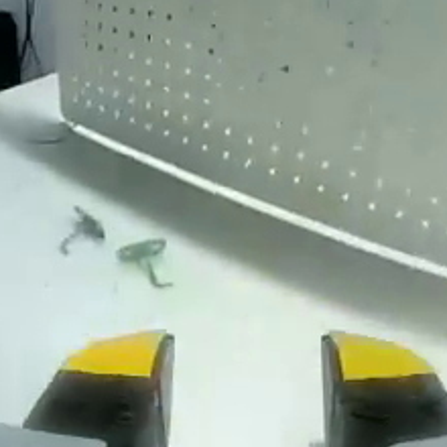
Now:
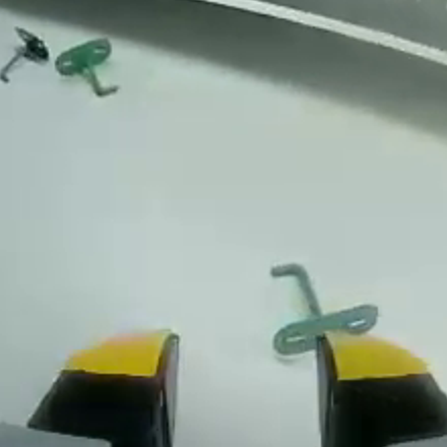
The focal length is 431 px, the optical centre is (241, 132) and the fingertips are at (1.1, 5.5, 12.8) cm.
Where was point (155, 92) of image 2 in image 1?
[189, 283]
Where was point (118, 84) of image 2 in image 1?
[166, 277]
